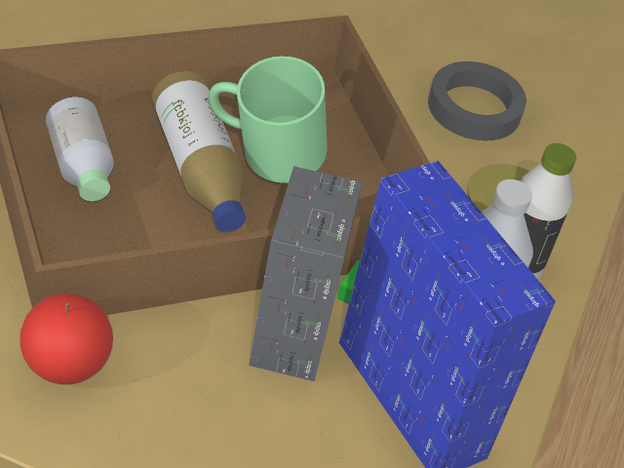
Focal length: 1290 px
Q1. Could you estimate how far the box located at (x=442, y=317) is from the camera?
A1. Approximately 1.02 m

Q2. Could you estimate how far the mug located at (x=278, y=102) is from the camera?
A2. Approximately 1.32 m

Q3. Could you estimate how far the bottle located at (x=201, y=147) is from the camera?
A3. Approximately 1.27 m

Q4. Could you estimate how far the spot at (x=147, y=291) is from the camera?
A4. Approximately 1.18 m

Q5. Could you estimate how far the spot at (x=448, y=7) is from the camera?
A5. Approximately 1.59 m

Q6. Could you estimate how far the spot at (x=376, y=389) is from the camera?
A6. Approximately 1.16 m

